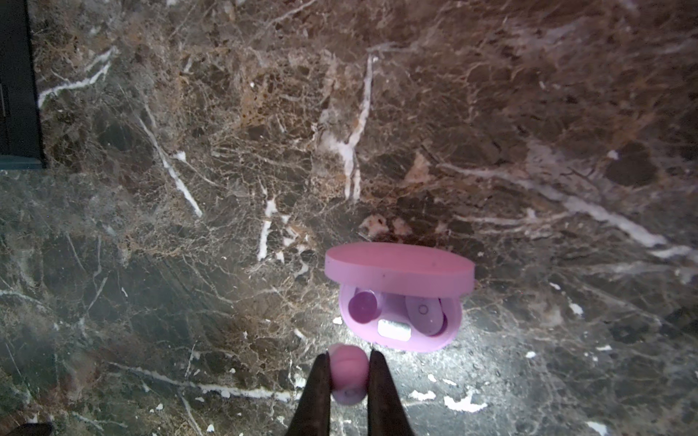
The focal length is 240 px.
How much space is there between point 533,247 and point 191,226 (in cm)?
21.1

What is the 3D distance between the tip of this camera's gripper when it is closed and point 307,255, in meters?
0.070

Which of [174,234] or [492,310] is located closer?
[492,310]

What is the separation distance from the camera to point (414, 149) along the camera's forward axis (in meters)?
0.127

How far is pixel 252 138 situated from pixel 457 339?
0.162m

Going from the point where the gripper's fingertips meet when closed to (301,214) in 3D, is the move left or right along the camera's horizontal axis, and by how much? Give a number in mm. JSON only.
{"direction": "left", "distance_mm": 27}

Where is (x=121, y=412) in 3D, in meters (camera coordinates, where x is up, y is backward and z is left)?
(-0.161, -0.226, 0.210)

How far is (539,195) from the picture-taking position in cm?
11.3

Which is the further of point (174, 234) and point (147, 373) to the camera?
point (147, 373)

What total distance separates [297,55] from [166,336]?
0.218 metres

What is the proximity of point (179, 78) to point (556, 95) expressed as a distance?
0.219 m

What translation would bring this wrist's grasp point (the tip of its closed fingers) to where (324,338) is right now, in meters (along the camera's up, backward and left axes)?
(-0.016, -0.060, 0.013)

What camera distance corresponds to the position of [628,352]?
0.357 ft

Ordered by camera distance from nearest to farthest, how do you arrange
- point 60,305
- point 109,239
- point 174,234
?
point 174,234
point 109,239
point 60,305

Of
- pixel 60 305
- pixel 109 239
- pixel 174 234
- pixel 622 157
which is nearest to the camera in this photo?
pixel 622 157

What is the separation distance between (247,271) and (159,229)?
0.273ft

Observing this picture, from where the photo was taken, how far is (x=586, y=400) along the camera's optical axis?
115mm

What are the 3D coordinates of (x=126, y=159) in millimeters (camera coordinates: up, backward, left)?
(49, -190, 171)

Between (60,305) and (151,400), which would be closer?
(151,400)

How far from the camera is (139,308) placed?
20.4cm

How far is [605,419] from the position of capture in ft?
0.373

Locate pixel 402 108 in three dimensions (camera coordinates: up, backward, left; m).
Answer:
(0.057, -0.126, -0.029)

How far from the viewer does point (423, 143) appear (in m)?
0.125

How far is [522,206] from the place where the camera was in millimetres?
115

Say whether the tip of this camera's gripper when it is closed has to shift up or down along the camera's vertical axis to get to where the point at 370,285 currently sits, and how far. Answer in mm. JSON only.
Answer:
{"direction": "up", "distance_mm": 31}

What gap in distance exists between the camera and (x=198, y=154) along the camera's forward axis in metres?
0.169

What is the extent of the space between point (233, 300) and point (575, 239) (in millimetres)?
198
